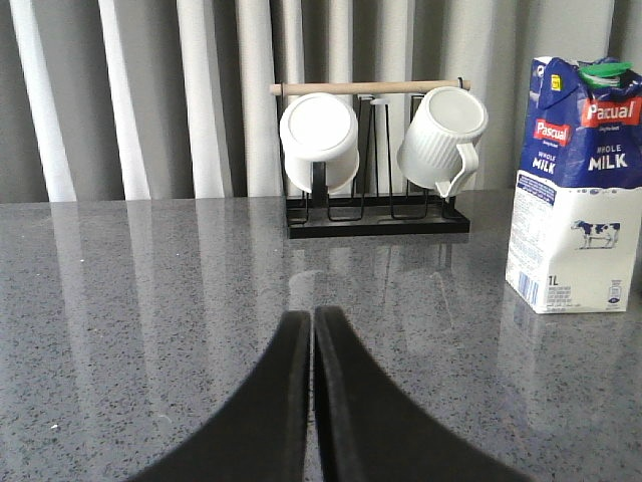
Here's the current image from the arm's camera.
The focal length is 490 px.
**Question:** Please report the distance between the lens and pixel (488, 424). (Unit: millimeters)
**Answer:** 289 millimeters

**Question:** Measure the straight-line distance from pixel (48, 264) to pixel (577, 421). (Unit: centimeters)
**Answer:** 51 centimeters

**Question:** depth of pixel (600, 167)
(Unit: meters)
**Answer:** 0.37 meters

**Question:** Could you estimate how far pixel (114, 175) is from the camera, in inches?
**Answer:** 31 inches

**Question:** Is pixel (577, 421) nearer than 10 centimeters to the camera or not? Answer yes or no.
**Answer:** No

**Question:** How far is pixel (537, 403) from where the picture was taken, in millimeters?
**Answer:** 305 millimeters

